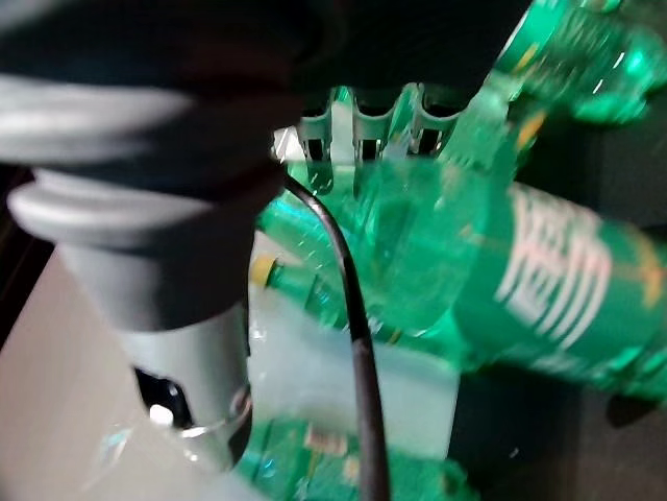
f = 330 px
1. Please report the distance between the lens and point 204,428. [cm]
8.3 centimetres
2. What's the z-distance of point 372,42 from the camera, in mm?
64 millimetres
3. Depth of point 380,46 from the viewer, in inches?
2.6 inches
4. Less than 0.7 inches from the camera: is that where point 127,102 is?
no
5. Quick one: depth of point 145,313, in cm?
6.5 centimetres
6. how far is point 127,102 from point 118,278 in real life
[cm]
3.1 centimetres
